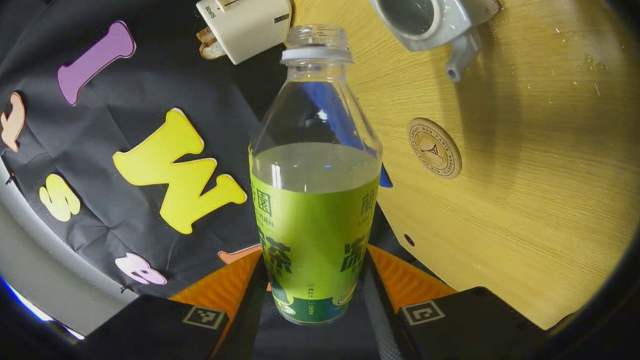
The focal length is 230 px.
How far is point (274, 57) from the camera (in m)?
0.52
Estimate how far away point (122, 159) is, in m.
0.51
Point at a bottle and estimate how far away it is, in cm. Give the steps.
Pixel: (314, 149)
Edges: (250, 174), (379, 174)
Size in the image = 379 − 250 = 129 px
Actual size ≈ 5.1 cm
Depth = focal length × actual size ÷ size in the image = 230 × 5.1 ÷ 129 = 9.1 cm
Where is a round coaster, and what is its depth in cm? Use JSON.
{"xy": [439, 147], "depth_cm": 26.8}
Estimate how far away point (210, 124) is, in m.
0.53
